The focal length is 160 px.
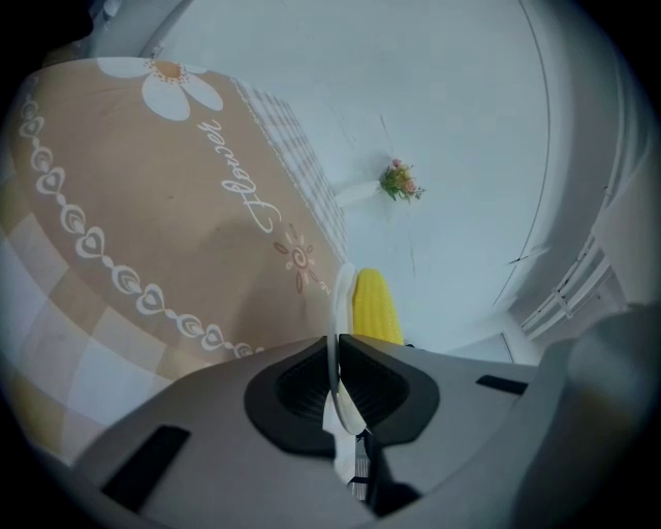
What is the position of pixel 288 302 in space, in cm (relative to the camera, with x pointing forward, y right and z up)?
(19.7, -6.0, -5.4)

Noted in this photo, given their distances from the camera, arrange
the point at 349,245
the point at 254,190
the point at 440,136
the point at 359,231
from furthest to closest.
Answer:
1. the point at 349,245
2. the point at 359,231
3. the point at 440,136
4. the point at 254,190

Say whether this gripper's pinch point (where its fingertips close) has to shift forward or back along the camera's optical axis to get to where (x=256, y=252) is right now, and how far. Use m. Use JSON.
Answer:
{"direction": "forward", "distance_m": 0.059}

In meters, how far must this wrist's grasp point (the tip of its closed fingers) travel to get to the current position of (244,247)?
0.132

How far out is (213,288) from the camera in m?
0.108

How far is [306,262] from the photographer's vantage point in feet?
0.899

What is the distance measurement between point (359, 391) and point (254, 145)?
1.109ft

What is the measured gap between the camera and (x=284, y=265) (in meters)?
0.212

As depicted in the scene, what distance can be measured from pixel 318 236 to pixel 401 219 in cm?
60.8

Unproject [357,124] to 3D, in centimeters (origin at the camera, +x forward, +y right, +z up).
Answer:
(50.8, 9.5, 55.3)

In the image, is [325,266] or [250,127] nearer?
[250,127]

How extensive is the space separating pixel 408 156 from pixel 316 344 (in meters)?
0.788

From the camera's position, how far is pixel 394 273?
1088 mm

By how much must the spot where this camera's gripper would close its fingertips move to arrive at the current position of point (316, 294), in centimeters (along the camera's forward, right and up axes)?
(16.3, -4.0, -0.8)

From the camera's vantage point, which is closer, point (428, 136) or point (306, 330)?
point (306, 330)

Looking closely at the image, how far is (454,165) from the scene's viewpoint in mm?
569

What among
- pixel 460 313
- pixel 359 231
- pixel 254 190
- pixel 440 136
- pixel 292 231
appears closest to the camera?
pixel 254 190

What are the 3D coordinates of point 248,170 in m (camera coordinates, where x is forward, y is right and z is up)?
(0.185, -0.121, 0.126)

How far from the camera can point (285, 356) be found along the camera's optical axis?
0.071 meters

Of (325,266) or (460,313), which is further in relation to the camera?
(460,313)

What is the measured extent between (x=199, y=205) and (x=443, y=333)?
282.9 cm

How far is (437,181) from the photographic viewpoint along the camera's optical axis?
636 mm

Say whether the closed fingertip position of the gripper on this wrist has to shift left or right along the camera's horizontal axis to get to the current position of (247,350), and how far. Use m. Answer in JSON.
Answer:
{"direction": "left", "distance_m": 0.086}

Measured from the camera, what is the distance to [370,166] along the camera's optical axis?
24.60 inches

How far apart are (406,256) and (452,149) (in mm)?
670

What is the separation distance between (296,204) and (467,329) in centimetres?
284.6

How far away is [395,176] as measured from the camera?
0.562 metres
